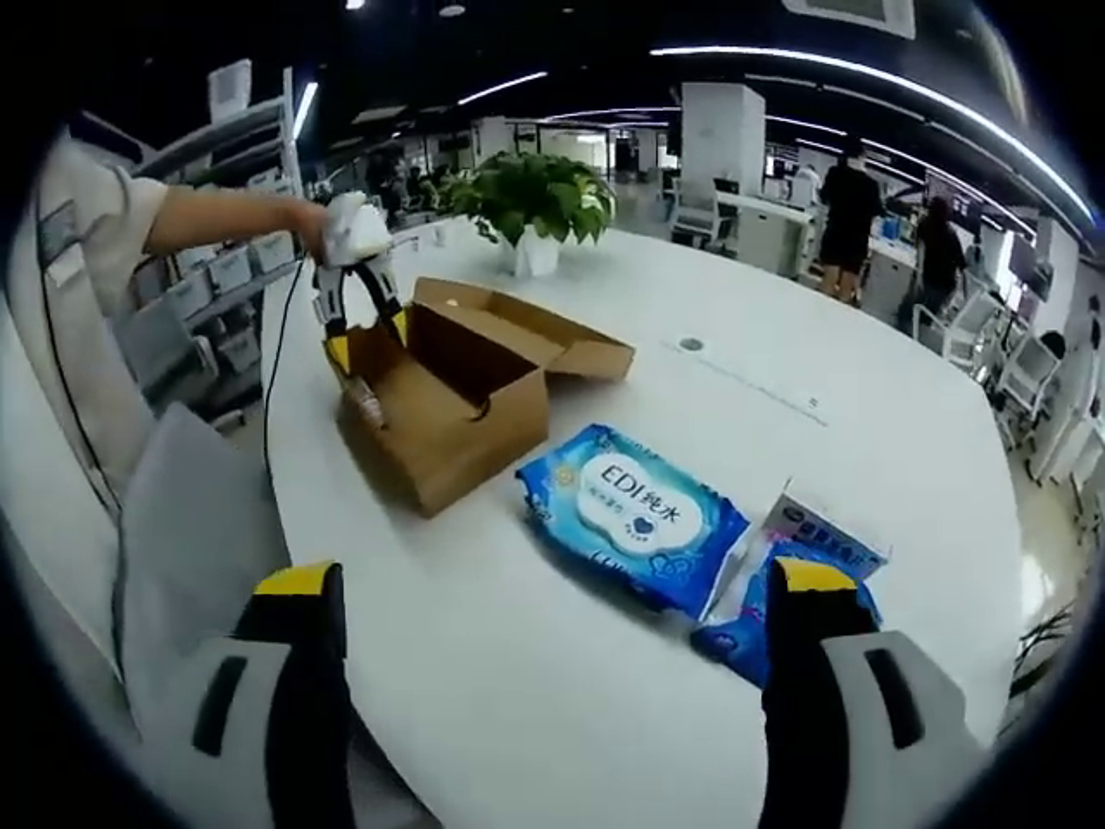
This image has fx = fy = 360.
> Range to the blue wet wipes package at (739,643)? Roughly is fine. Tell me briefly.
Approximately 18 cm.
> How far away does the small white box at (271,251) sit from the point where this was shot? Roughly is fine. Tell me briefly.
Somewhere near 160 cm.
